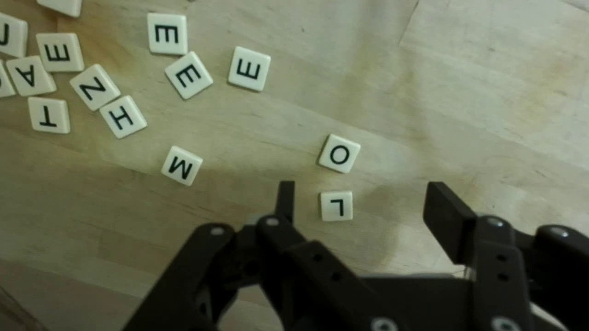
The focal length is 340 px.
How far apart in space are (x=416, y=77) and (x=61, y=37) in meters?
0.182

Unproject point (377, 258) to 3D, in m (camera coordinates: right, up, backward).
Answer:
(0.052, -0.060, -0.220)

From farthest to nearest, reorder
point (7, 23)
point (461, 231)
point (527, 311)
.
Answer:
point (7, 23) > point (461, 231) > point (527, 311)

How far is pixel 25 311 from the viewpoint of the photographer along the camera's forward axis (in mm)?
240

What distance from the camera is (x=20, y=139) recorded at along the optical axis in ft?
0.631

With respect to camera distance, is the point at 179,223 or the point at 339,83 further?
the point at 179,223

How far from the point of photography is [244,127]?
189 millimetres

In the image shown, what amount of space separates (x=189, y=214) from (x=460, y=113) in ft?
0.554

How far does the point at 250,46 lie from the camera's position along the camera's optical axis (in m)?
0.174

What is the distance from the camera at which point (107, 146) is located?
19.3cm

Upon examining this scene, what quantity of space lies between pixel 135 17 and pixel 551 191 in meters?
0.250

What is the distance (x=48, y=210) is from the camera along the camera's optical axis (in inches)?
8.23

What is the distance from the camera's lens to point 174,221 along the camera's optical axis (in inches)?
8.34

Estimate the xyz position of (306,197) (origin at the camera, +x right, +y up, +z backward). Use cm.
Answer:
(0.6, -1.9, -20.5)

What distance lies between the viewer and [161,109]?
0.609 feet

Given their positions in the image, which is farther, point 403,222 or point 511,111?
point 403,222

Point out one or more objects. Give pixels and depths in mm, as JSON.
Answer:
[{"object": "scattered tiles", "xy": [124, 117], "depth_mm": 183}]

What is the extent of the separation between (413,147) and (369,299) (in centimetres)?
13.3
